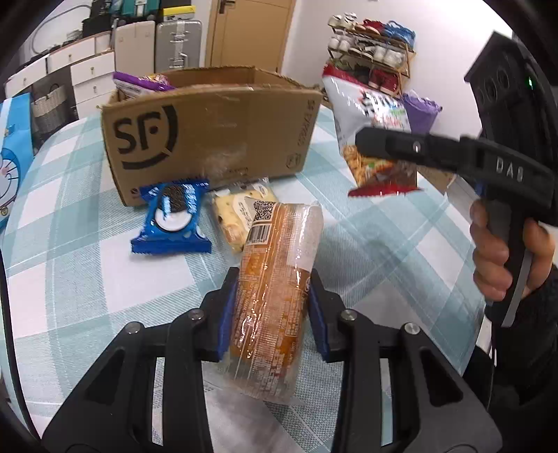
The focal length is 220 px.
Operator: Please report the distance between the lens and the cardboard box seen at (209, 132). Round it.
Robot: 16 cm
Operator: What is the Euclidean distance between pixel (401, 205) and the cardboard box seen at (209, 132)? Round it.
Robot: 26 cm
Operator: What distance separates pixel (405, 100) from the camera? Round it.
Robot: 108 cm
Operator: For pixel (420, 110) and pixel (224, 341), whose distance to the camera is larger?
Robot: Pixel (420, 110)
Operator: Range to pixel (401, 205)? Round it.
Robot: 26 cm
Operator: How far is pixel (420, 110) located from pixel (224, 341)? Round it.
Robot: 153 cm
